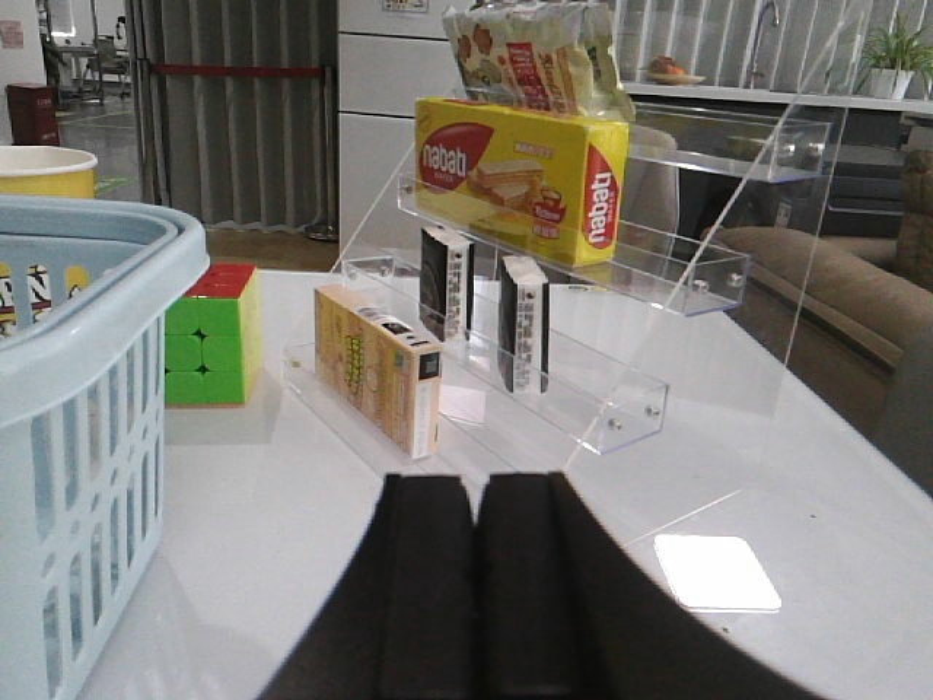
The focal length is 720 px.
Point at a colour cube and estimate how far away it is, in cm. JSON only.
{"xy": [215, 321], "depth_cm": 54.1}
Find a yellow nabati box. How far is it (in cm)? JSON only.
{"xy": [522, 178], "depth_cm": 49.4}
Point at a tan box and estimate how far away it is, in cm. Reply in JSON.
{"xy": [384, 365], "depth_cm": 50.7}
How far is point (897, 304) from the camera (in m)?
1.176
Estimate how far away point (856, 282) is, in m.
1.292
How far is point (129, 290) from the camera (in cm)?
26.2
